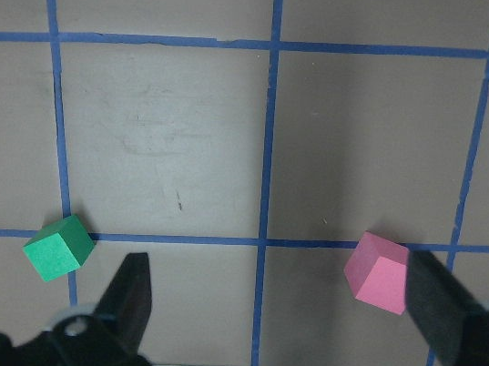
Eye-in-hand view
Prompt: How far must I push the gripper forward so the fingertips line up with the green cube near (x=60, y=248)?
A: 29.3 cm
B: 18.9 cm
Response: A: 29.3 cm

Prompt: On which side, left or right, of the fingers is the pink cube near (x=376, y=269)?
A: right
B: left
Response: A: right

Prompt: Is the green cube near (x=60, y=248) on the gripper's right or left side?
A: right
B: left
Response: B: left

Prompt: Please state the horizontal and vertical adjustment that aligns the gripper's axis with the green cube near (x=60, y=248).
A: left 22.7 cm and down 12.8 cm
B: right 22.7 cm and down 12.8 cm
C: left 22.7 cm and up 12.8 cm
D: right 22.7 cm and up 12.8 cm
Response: A: left 22.7 cm and down 12.8 cm

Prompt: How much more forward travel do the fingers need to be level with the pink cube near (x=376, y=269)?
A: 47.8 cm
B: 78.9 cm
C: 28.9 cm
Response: C: 28.9 cm

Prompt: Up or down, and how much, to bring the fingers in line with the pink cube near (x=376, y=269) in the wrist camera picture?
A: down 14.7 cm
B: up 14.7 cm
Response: A: down 14.7 cm

